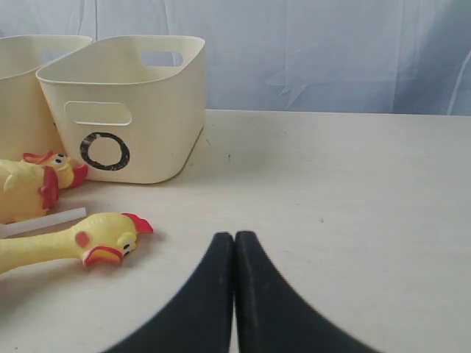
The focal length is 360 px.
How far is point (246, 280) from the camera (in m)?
0.09
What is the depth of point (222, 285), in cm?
8.3
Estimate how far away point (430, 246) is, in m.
0.38
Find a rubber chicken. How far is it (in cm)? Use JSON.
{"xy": [32, 182], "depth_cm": 41.3}
